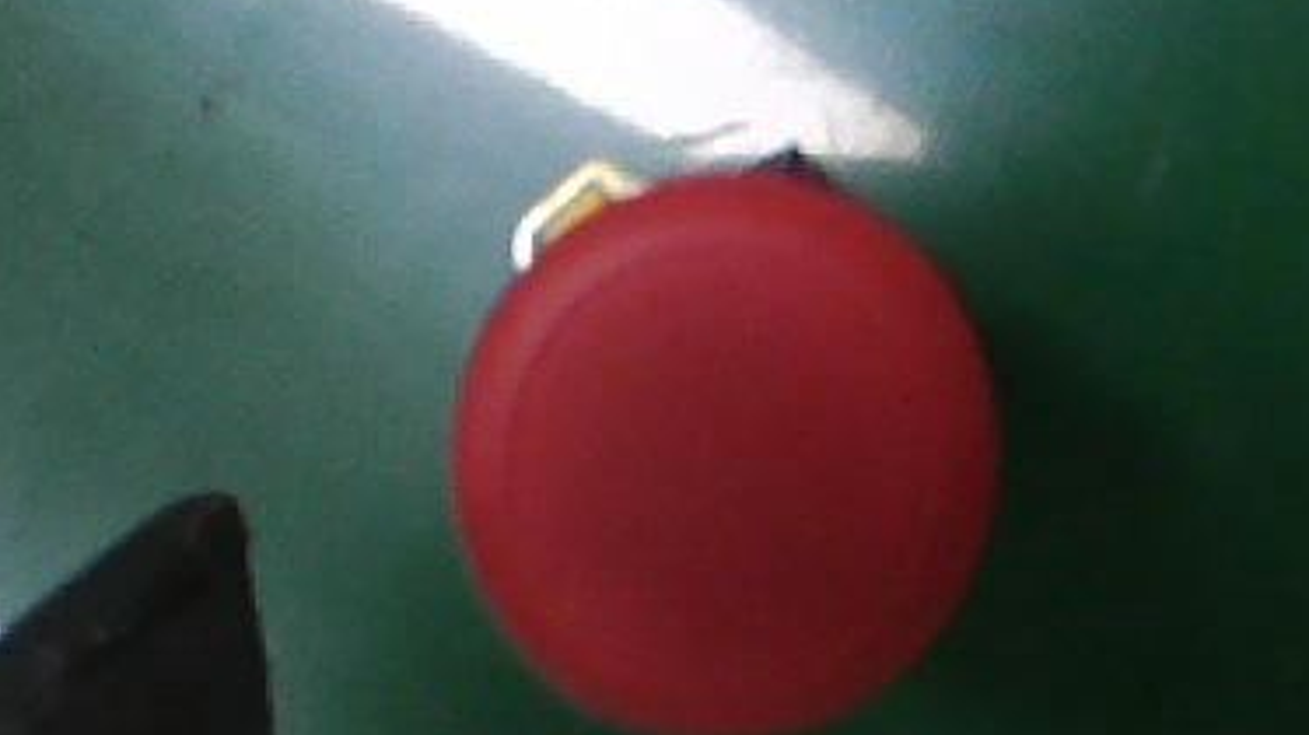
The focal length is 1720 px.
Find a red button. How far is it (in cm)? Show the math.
Location: (729, 425)
Endpoints: (479, 583), (974, 336)
Size in the image = sqrt((974 - 479)^2 + (583 - 336)^2) = 553 px
Actual size ≈ 3.8 cm
Depth = focal length * actual size / size in the image = 1720 * 3.8 / 553 = 11.8 cm
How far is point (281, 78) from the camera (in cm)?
19.5
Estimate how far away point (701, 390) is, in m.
0.117
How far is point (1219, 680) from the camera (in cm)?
18.8
